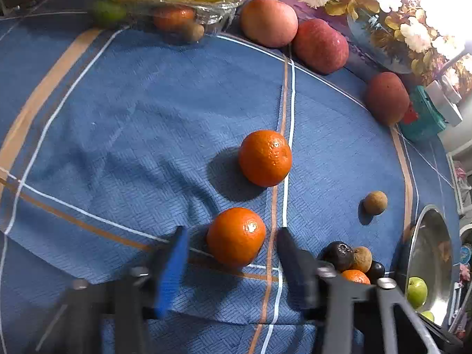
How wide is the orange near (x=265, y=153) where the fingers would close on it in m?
0.036 meters
